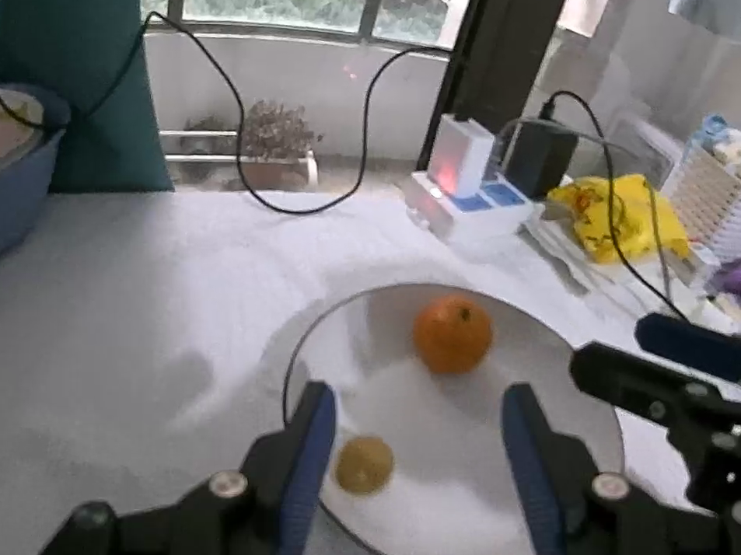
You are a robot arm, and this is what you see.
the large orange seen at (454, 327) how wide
~44 mm
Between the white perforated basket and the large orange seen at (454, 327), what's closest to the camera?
The large orange
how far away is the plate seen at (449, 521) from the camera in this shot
~200 mm
